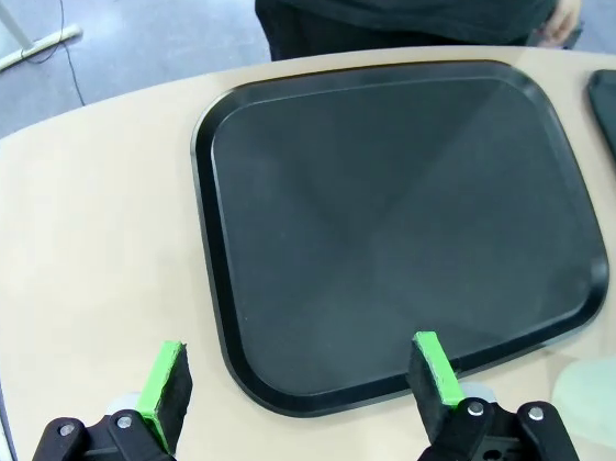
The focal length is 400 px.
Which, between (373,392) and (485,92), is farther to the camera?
(485,92)

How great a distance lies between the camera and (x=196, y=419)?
0.840ft

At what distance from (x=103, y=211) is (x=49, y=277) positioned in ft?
0.24

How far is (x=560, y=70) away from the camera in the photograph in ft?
1.21

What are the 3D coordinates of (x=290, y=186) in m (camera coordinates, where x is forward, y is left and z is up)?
(0.307, 0.014, 0.034)

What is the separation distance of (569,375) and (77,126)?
0.48m

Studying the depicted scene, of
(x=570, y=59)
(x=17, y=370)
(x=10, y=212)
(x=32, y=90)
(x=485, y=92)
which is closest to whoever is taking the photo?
(x=17, y=370)

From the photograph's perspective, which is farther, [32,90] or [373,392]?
[32,90]

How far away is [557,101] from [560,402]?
0.986ft

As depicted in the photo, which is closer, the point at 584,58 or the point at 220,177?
the point at 220,177

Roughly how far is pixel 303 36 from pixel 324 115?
18.1 centimetres

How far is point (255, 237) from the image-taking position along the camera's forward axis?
294mm

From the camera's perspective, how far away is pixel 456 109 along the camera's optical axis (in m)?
0.33

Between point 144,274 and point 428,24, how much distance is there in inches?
14.97

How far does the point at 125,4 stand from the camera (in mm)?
1448

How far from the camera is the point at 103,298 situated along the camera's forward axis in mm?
275

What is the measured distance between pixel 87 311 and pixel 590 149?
19.58 inches

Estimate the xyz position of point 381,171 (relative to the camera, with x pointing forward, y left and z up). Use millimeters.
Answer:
(312, -59, 47)

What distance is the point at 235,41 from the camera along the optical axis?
4.583 feet

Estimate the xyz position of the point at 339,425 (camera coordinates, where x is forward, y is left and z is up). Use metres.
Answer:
(0.261, -0.023, -0.139)

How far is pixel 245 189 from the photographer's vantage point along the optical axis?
304 mm

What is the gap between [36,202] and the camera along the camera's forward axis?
29.3 cm

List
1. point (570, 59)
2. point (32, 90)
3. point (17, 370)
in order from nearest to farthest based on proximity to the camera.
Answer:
point (17, 370)
point (570, 59)
point (32, 90)
